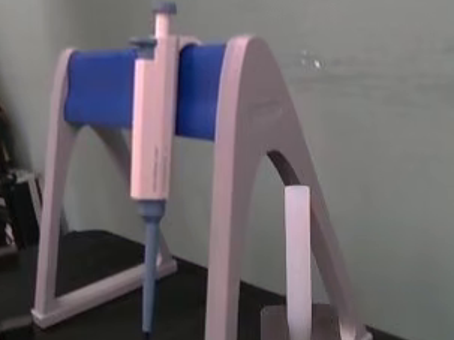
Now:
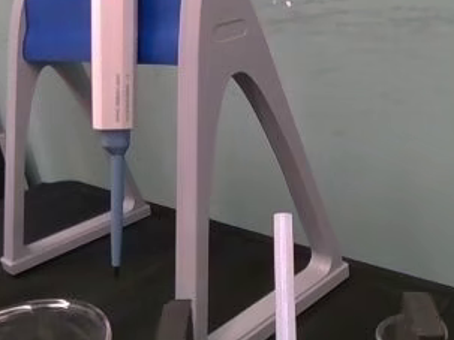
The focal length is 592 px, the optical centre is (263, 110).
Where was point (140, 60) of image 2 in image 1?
[177, 133]
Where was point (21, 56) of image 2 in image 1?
[62, 117]
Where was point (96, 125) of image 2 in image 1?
[134, 193]
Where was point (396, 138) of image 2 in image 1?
[420, 201]
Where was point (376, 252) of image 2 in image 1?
[399, 313]
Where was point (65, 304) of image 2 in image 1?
out of view
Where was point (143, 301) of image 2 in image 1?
out of view
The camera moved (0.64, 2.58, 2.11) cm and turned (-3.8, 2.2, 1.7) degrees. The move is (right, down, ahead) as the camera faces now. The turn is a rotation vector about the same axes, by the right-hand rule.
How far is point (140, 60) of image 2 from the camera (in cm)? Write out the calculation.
Match in image 1: (177, 133)
Lens distortion: small
Without the rotation = (177, 133) rotated by (3.8, -2.2, -1.7) degrees = (154, 97)
Disparity in y = 97 - 60 = 37 px
Pixels from centre = 97 - 110 = -13 px
Depth = (focal length × move down - pixels from centre × move ahead) / disparity = (592 × 2.58 - (-13) × 2.11) / 37 = (1527.36 - (-27.43)) / 37 = 1554.79 / 37 = 42.0 cm
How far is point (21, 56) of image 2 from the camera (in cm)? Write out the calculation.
Match in image 1: (62, 117)
Lens distortion: small
Without the rotation = (62, 117) rotated by (3.8, -2.2, -1.7) degrees = (36, 84)
Disparity in y = 84 - 56 = 28 px
Pixels from centre = 84 - 110 = -26 px
Depth = (focal length × move down - pixels from centre × move ahead) / disparity = (592 × 2.58 - (-26) × 2.11) / 28 = (1527.36 - (-54.86)) / 28 = 1582.22 / 28 = 56.5 cm
